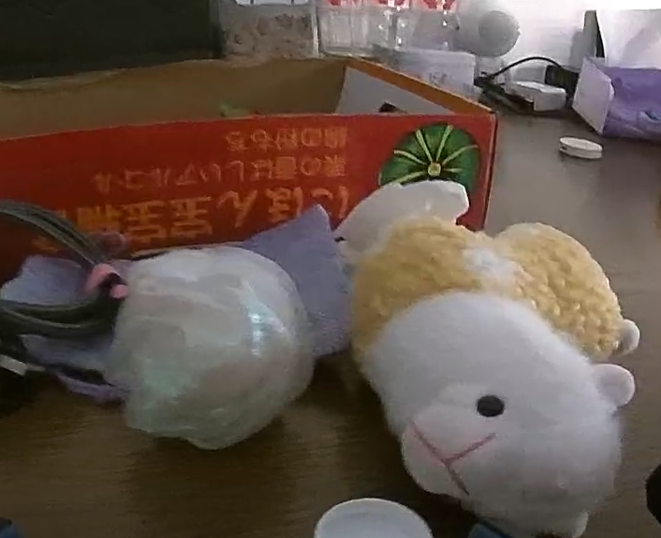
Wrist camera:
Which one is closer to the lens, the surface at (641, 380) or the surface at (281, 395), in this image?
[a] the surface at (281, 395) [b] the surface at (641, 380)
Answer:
a
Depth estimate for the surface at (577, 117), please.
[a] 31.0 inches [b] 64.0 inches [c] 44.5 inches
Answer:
a
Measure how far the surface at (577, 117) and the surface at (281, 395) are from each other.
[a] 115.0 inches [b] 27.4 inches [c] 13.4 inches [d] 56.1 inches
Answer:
b
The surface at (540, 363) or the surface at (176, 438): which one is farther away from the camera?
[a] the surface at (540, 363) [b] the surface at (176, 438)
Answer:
b
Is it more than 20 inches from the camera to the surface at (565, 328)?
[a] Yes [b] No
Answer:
b
